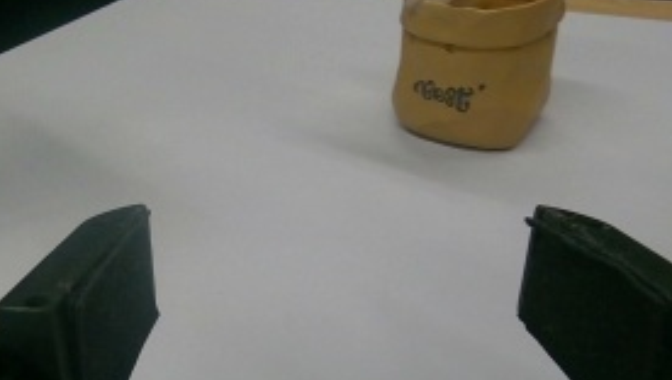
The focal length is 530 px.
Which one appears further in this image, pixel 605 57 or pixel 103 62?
pixel 103 62

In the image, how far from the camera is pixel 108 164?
32.5cm

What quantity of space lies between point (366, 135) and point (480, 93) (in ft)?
0.24

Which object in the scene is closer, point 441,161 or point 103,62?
point 441,161

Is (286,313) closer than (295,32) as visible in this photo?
Yes

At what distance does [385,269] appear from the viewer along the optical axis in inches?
9.10

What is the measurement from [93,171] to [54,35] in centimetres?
29.7

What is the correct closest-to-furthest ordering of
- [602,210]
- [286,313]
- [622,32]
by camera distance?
[286,313], [602,210], [622,32]

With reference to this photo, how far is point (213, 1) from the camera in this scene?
0.56 m

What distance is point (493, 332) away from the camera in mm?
201

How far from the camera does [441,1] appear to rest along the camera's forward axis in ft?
0.86

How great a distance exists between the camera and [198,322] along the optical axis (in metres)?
0.22

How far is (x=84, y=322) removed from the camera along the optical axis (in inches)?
2.55

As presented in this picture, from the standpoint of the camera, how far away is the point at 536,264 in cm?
9.9

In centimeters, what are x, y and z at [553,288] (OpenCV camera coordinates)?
(3.8, 1.7, 9.4)

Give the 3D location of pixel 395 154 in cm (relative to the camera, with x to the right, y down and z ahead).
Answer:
(3.2, -1.9, 29.9)

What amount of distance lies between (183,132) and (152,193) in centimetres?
6.5

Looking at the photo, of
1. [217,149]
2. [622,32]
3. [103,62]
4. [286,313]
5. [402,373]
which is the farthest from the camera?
[103,62]

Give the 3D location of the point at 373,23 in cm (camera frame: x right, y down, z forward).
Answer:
(3.0, -14.0, 45.6)

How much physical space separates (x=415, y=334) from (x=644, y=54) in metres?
0.27

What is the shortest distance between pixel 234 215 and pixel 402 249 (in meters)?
0.09

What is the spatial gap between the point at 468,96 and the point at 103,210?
0.20 meters

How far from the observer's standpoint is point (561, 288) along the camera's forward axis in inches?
3.64
